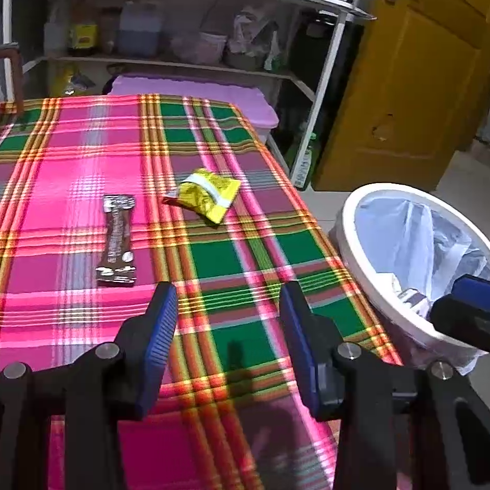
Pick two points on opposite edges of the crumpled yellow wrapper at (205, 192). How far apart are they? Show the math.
True size ≈ 4.6 cm
Opposite edges: (182, 181), (231, 206)
Size in pixels = √((231 - 182)² + (206 - 181)²) = 55 px
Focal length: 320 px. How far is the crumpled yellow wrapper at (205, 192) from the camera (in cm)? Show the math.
Distance from the camera = focal length × true size / size in pixels = 320 × 4.6 / 55 = 26.8 cm
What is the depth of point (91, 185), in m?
0.283
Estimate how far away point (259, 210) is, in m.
0.301
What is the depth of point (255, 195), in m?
0.318
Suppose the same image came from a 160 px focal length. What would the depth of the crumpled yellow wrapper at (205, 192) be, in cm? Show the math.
Distance from the camera = focal length × true size / size in pixels = 160 × 4.6 / 55 = 13.4 cm
